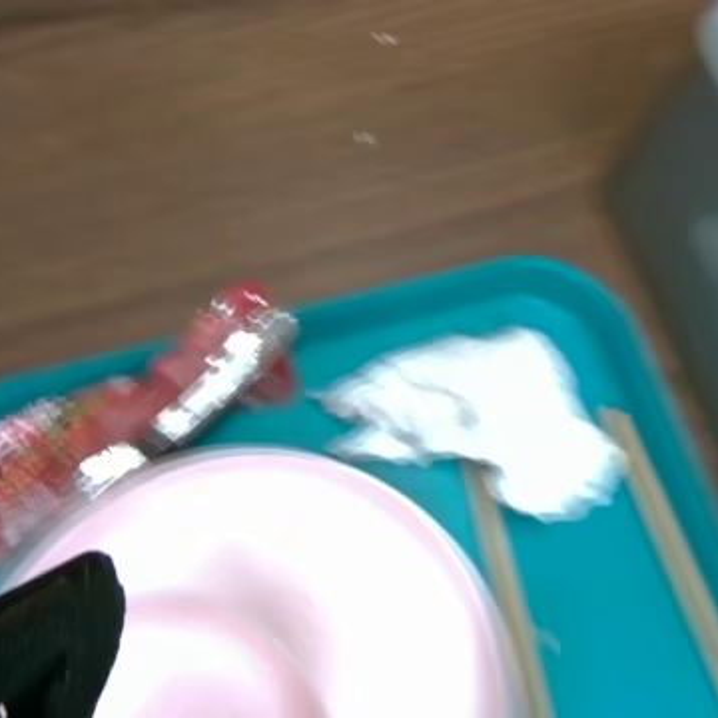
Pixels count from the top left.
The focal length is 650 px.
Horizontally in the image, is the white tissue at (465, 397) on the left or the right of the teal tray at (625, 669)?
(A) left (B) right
(A) left
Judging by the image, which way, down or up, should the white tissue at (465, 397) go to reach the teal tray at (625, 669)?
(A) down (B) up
(A) down
